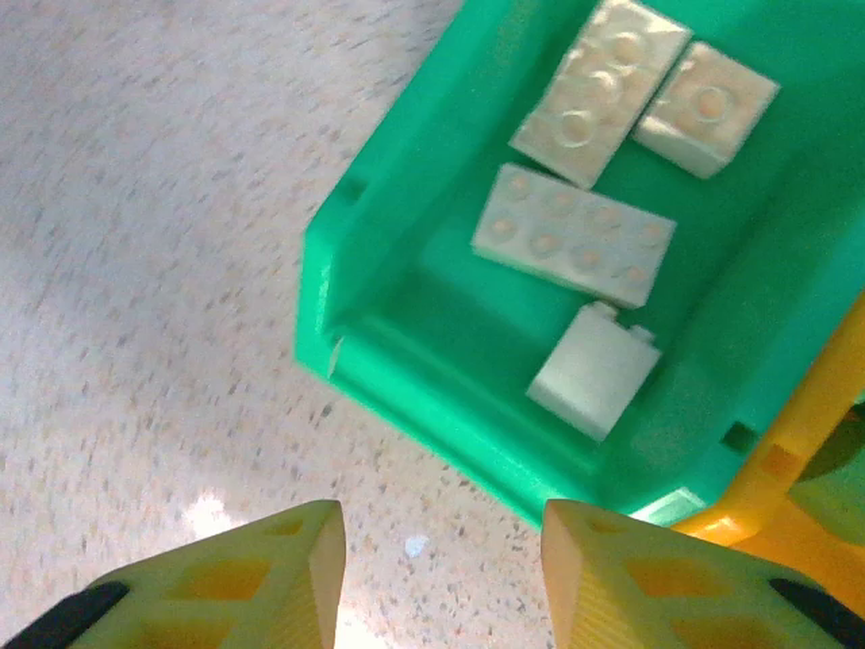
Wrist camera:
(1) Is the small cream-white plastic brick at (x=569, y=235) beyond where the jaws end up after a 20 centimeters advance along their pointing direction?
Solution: No.
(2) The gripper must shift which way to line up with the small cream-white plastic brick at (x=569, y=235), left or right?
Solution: The small cream-white plastic brick at (x=569, y=235)? right.
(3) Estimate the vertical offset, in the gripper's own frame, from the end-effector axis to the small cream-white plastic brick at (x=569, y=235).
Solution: The gripper should go 2.0 centimeters up.
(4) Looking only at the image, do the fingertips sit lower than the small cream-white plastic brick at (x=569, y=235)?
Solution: Yes.
